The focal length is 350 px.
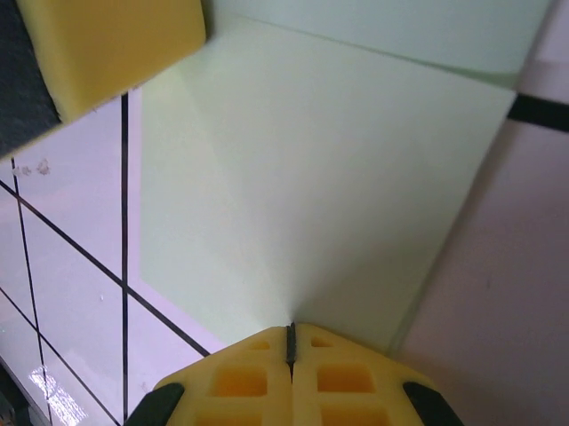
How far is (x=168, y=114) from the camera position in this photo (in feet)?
0.34

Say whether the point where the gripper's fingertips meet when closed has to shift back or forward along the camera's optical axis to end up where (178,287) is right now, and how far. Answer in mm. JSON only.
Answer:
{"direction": "forward", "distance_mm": 31}

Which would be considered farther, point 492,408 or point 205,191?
point 205,191

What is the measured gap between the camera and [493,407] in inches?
2.76

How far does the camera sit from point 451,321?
0.232 ft

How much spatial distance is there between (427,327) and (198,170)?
0.07m

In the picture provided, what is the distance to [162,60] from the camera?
76 mm

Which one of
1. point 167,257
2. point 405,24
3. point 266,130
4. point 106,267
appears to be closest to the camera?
point 405,24

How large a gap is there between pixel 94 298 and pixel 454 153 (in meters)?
0.17

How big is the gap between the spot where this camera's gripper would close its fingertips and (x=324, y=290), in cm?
1.9

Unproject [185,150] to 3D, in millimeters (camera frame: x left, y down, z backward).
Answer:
(29, -19, -103)

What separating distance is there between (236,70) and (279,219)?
0.04m

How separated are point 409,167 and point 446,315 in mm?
31

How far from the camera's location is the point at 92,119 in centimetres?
12.7

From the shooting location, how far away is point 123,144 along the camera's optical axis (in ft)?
0.39

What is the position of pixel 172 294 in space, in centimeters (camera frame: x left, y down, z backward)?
(4.1, 2.8, -12.7)

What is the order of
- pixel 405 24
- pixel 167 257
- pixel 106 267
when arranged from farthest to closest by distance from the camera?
pixel 106 267, pixel 167 257, pixel 405 24

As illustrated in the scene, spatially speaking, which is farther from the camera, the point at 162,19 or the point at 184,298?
the point at 184,298

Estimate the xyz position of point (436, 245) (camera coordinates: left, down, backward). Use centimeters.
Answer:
(-3.0, 0.6, -6.8)

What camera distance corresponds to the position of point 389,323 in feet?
0.26

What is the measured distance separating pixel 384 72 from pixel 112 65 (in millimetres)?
52

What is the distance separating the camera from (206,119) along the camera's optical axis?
3.72 inches

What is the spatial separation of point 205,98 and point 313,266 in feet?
0.17

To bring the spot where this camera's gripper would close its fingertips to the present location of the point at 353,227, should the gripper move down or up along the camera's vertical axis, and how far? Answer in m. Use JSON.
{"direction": "up", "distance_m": 0.032}

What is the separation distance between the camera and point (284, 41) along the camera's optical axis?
75 mm

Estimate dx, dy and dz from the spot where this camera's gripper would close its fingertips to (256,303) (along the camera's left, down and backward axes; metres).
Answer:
(0.010, -0.009, -0.009)

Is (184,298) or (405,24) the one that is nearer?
(405,24)
